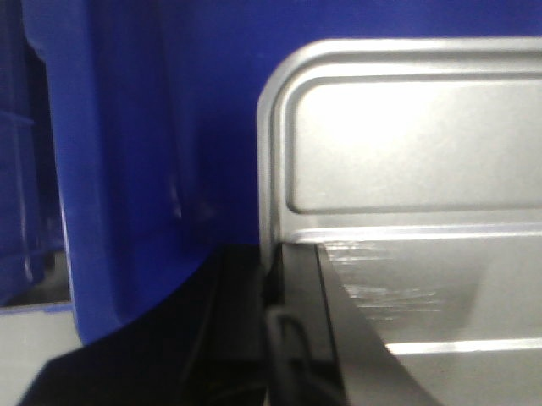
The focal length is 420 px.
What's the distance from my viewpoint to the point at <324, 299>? Close to 86 mm.
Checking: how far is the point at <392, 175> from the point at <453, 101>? About 26 mm apart.
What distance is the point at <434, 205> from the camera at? Roughly 121 mm.
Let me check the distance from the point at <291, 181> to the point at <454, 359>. Best guess: 77 mm.
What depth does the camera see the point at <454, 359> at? The point at <454, 359> sits about 130 mm away.
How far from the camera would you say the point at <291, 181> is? Around 116 mm.
